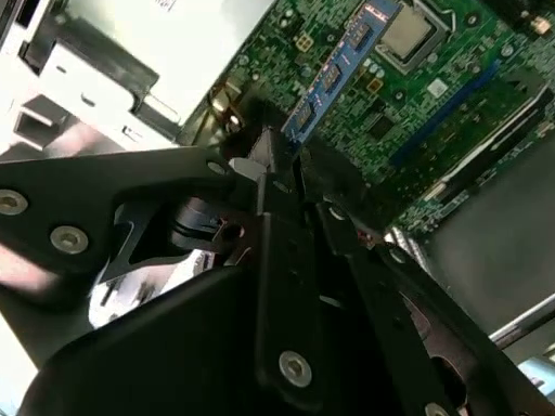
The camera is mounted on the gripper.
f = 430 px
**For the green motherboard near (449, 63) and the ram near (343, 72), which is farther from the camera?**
The green motherboard.

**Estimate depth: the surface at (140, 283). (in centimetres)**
Around 47.6 centimetres.

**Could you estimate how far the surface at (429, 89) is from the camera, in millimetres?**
Around 353 millimetres.

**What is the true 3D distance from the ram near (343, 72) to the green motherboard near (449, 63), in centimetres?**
Around 23.3 centimetres.

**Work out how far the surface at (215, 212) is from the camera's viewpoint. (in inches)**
Around 4.4 inches.

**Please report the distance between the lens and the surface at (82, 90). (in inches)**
Around 7.8 inches.

